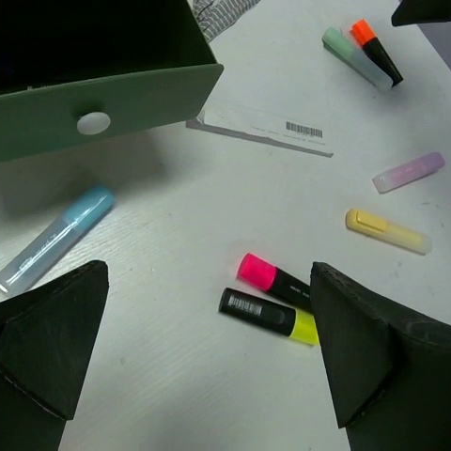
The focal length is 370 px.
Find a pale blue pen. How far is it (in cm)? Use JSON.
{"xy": [38, 257], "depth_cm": 29.6}
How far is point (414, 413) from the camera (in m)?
0.069
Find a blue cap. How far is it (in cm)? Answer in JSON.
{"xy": [92, 206], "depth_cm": 32.0}
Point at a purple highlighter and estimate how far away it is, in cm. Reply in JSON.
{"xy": [427, 164], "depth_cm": 48.0}
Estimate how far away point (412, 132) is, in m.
0.513
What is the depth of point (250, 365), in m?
0.343
